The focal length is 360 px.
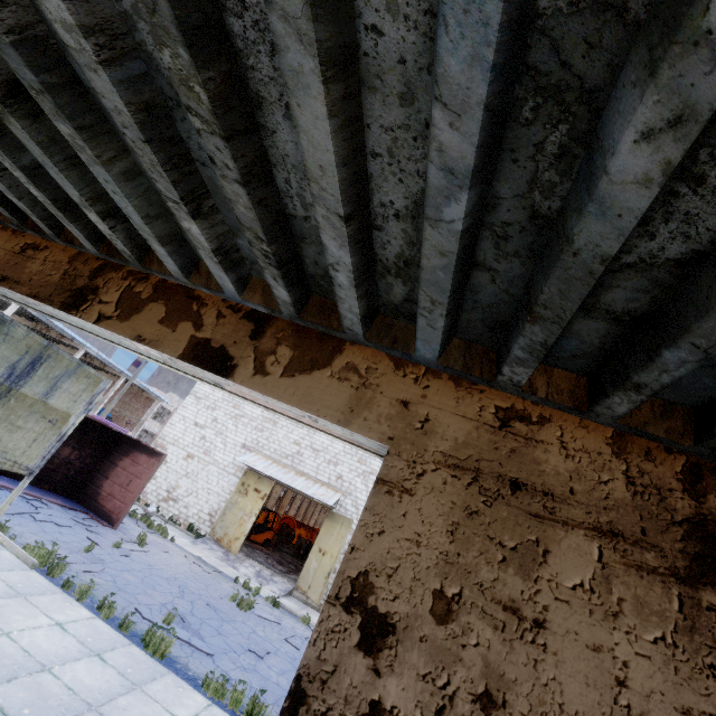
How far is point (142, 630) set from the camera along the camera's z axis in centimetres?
773

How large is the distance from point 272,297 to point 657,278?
7.32 feet

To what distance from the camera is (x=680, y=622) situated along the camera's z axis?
5.39 feet

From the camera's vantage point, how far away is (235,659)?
27.9ft

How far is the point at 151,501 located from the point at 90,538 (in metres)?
10.6

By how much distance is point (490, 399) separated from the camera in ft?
7.41

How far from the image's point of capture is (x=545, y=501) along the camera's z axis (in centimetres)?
194

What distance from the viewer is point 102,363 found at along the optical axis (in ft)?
132

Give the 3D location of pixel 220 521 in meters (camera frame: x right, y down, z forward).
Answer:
(-7.58, 9.06, 19.80)

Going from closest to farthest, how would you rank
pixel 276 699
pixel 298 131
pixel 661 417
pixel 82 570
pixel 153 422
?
pixel 298 131
pixel 661 417
pixel 276 699
pixel 82 570
pixel 153 422

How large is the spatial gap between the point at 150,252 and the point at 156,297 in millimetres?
399

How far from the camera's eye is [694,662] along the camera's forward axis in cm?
157

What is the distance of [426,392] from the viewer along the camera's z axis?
7.64 ft

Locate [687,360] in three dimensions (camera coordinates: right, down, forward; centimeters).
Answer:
(135, 1, 146)

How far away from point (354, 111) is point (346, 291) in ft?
3.05

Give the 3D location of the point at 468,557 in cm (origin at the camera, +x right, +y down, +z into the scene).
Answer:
(57, 103, 185)

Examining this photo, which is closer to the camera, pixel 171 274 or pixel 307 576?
pixel 171 274

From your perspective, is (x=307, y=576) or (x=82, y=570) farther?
(x=307, y=576)

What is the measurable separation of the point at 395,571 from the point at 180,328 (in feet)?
7.47

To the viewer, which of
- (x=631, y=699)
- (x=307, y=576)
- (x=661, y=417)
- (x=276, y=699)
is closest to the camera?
(x=631, y=699)

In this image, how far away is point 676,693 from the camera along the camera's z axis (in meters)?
1.53

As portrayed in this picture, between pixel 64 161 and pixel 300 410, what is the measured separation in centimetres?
222

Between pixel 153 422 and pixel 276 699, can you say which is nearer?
pixel 276 699
